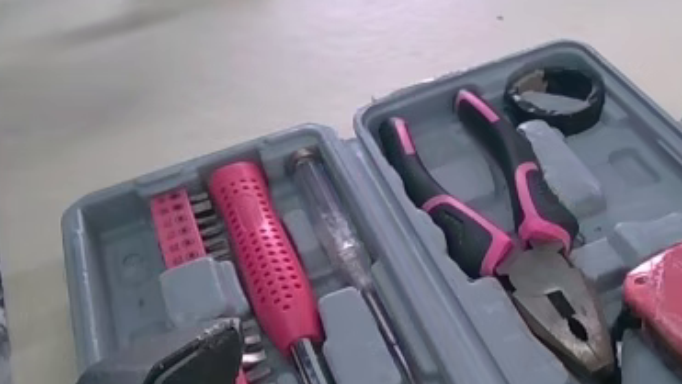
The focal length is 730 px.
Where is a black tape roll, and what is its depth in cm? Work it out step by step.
Position in the image: (565, 98)
Opposite edges: (509, 84), (601, 108)
Apparent size = sqrt((601 - 509)^2 + (108 - 84)^2) = 95 px
Physical size: about 4.5 cm
Distance from the camera = focal length * physical size / apparent size = 730 * 4.5 / 95 = 34.6 cm
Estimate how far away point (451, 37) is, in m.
0.401
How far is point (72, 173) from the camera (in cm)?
34.8
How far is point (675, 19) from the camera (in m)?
0.396
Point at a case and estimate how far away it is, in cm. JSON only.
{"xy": [646, 180], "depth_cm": 29.6}
